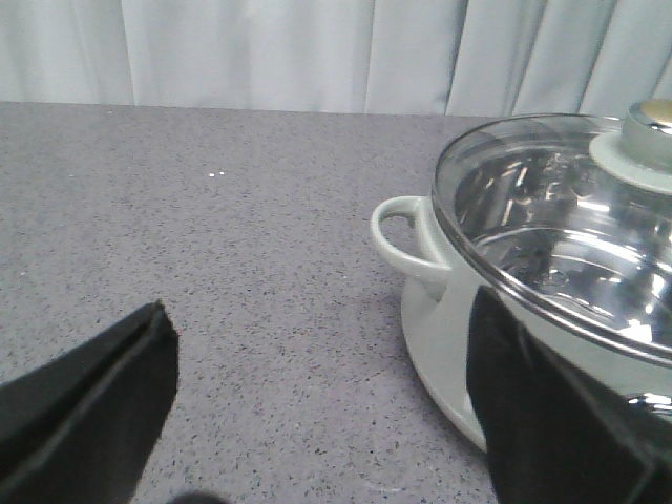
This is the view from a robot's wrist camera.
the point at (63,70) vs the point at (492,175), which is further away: point at (63,70)
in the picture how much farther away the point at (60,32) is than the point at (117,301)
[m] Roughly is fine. 0.24
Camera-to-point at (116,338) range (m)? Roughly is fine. 0.09
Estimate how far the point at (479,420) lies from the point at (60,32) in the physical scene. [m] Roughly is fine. 0.73
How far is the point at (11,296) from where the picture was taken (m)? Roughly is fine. 0.42
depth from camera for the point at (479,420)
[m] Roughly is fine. 0.11
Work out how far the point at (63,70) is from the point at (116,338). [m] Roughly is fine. 0.72
